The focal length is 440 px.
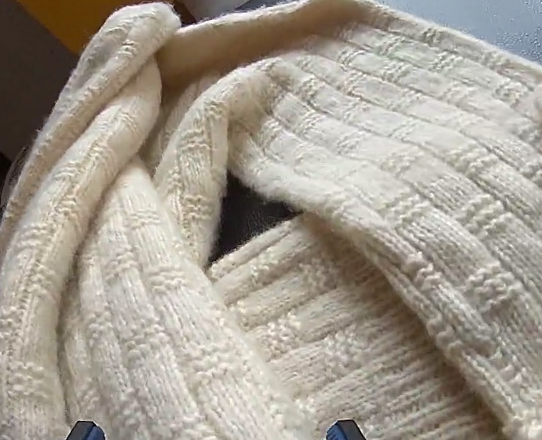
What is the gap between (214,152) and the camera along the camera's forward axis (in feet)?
0.639

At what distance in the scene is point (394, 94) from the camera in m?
0.182

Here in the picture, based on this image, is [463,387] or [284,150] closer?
[463,387]

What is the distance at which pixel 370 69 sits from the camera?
199 millimetres

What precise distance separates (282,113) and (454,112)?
0.082 m

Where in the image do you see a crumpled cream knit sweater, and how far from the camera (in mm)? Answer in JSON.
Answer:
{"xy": [294, 253], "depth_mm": 154}

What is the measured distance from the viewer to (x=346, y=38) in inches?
8.79

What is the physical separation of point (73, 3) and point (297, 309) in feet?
3.068

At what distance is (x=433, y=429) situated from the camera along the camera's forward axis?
0.341 feet

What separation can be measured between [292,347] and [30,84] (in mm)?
1050

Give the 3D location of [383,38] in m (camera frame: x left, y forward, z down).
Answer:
(-0.059, 0.209, -0.095)

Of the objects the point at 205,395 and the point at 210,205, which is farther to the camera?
the point at 210,205

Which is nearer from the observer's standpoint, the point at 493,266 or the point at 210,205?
the point at 493,266

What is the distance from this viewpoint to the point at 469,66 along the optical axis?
0.560 feet

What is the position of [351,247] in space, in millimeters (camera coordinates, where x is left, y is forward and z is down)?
(-27, 144, 8)

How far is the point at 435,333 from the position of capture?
115 mm

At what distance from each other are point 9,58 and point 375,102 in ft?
3.325

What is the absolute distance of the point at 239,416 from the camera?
0.320 ft
